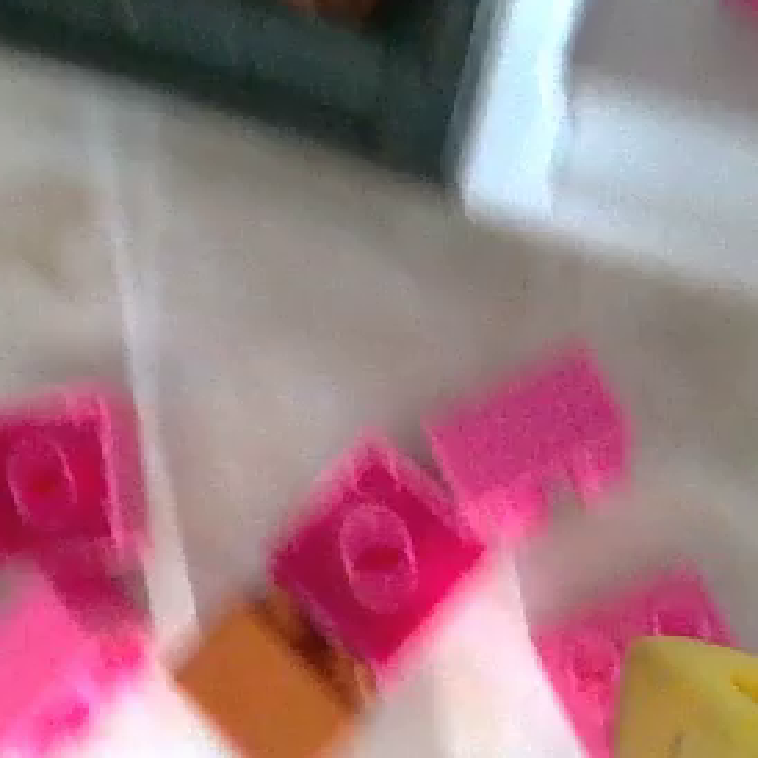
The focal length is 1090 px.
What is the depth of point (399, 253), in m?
0.229
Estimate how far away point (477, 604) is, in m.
0.212
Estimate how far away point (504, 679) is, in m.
0.209
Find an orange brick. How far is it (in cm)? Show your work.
Location: (272, 690)
Opposite edges: (206, 628), (339, 745)
Apparent size = √((339 - 206)² + (745 - 628)²) = 177 px
Real size ≈ 3.0 cm
Depth = focal length × real size / apparent size = 1090 × 3.0 / 177 = 18.5 cm
